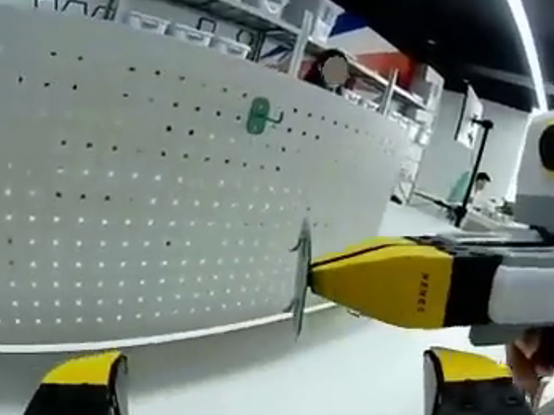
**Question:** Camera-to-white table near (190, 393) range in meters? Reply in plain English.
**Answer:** From the viewpoint of this photo, the white table near (190, 393) is 0.351 metres away.

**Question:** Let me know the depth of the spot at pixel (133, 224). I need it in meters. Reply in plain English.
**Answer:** The estimated depth of the spot at pixel (133, 224) from the camera is 0.337 metres.

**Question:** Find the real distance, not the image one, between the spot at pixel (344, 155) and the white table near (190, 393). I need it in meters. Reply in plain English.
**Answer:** The real-world distance between the spot at pixel (344, 155) and the white table near (190, 393) is approximately 0.391 metres.

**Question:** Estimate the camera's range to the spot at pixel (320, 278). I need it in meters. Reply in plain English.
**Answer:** Along the camera's viewing axis, the spot at pixel (320, 278) is 0.117 metres out.

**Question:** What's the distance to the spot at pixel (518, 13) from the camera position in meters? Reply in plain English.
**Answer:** The camera depth at the spot at pixel (518, 13) is 2.029 metres.

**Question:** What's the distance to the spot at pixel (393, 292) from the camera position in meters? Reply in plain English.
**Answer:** From the viewpoint of this photo, the spot at pixel (393, 292) is 0.105 metres away.

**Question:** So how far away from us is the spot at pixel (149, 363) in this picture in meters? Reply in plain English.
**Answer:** The distance between the lens and the spot at pixel (149, 363) is 0.375 metres.

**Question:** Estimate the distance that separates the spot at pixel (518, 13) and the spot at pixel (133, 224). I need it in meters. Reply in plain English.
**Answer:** The estimated distance from the spot at pixel (133, 224) to the spot at pixel (518, 13) is 3.306 metres.

